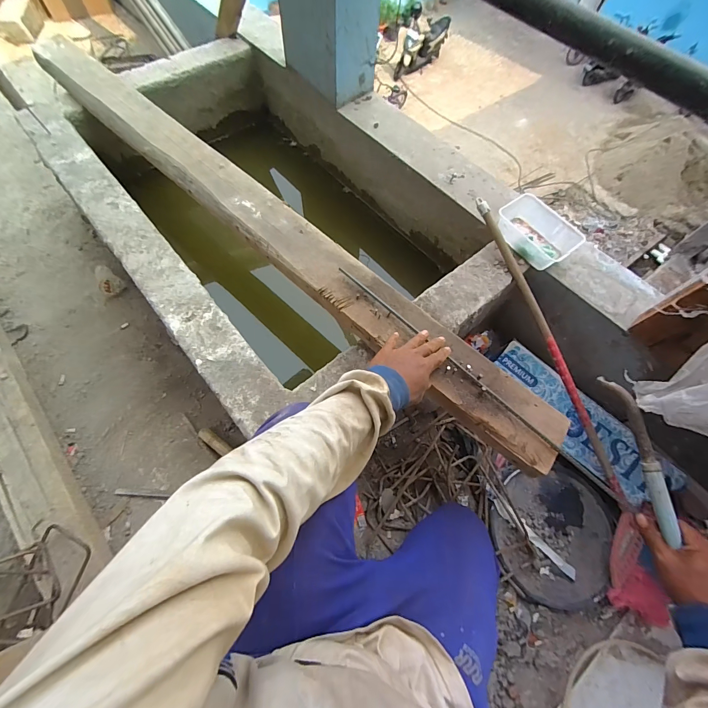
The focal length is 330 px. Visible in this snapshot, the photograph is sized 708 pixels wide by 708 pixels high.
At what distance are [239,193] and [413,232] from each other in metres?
0.508

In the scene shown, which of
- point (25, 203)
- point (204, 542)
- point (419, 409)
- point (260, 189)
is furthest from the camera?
point (25, 203)

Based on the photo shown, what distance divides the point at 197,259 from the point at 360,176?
0.713m

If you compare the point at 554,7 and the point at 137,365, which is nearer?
the point at 554,7

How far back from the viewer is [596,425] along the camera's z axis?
79.5 centimetres

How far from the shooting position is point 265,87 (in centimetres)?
112.1

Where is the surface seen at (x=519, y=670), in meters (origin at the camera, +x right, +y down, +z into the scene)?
(0.340, 0.649, 0.687)

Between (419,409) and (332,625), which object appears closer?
(332,625)

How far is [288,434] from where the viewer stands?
32.7 centimetres

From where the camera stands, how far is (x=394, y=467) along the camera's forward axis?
2.730ft

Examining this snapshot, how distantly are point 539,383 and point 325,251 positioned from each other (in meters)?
0.606

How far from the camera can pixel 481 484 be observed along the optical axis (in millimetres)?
805

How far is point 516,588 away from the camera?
724mm

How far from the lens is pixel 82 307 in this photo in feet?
3.288

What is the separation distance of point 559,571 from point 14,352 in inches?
57.39

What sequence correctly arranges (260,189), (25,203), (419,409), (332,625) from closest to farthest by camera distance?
(332,625) < (260,189) < (419,409) < (25,203)

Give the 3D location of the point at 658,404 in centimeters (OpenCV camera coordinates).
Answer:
(41.4, 6.8, 45.5)

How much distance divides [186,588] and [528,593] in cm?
80.7

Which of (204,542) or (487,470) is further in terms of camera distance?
(487,470)

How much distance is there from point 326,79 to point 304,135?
9.49 inches

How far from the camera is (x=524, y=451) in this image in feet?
1.720

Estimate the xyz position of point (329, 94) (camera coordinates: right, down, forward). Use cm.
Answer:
(-6.8, -71.7, 92.4)

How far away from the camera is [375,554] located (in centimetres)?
74.0
